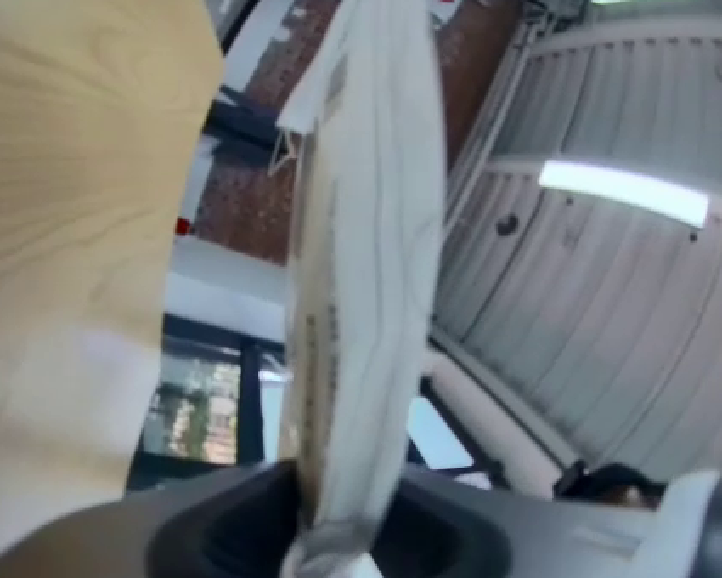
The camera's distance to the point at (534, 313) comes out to 1.91 m.
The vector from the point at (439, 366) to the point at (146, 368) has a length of 2.21 m.
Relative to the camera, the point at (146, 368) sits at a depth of 0.34 m.
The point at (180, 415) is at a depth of 0.93 m.
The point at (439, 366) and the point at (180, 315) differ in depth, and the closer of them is the point at (180, 315).
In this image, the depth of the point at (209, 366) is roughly 1.33 m.
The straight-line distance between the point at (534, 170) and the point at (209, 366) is 3.18 m.
